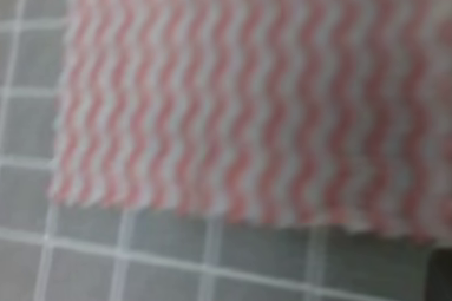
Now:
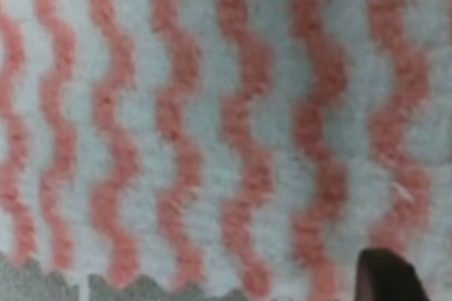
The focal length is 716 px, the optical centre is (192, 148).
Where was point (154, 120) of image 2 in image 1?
[261, 137]
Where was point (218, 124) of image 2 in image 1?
[293, 139]
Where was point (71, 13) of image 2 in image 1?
[228, 85]
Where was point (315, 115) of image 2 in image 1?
[339, 134]
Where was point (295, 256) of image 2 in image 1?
[324, 204]
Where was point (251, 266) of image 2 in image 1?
[302, 210]
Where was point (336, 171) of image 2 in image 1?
[347, 161]
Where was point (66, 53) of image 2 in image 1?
[222, 104]
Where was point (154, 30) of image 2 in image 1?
[267, 94]
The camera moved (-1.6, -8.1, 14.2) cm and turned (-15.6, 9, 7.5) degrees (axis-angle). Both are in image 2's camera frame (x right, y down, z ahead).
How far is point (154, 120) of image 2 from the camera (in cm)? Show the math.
Match in image 1: (261, 137)
Lens distortion: small
Corrected for the turn = (261, 137) rotated by (15.6, -9, -7.5) degrees = (133, -65)
Shift in y = -65 - 120 = -185 px
Pixels from centre = -65 - 148 = -213 px
Depth = (focal length × move down - pixels from centre × move ahead) / shift = (716 × (-8.1) - (-213) × 14.2) / (-185) = (-5799.6 - (-3024.6)) / (-185) = -2775 / (-185) = 15.0 cm
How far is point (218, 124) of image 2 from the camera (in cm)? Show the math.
Match in image 1: (293, 139)
Lens distortion: small
Corrected for the turn = (293, 139) rotated by (15.6, -9, -7.5) degrees = (166, -67)
Shift in y = -67 - 124 = -191 px
Pixels from centre = -67 - 148 = -215 px
Depth = (focal length × move down - pixels from centre × move ahead) / shift = (716 × (-8.1) - (-215) × 14.2) / (-191) = (-5799.6 - (-3053)) / (-191) = -2746.6 / (-191) = 14.4 cm
